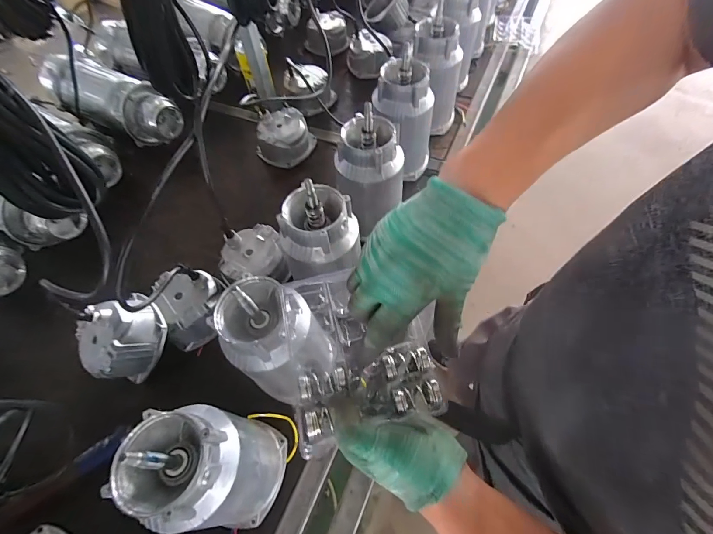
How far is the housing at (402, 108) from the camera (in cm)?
72.4
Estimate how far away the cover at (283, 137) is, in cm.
82.7
